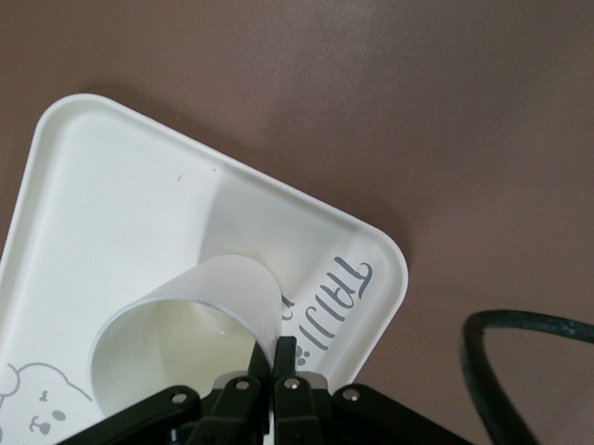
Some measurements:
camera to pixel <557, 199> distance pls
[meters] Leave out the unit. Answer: 0.19
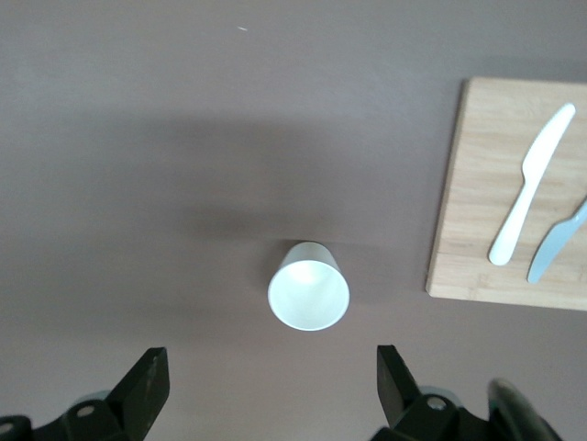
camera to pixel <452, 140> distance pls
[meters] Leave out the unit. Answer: 0.37
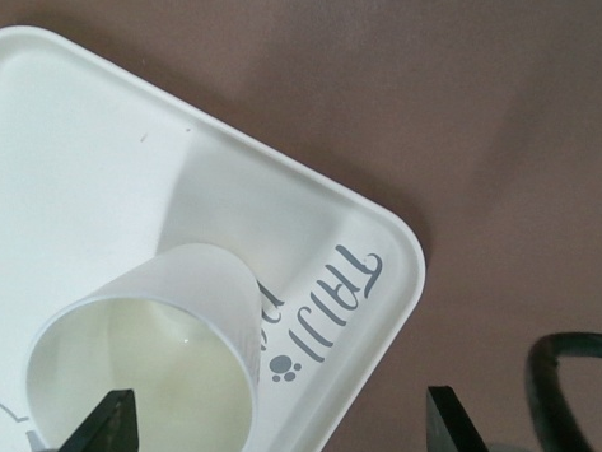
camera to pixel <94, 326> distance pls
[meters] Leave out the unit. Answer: 0.20
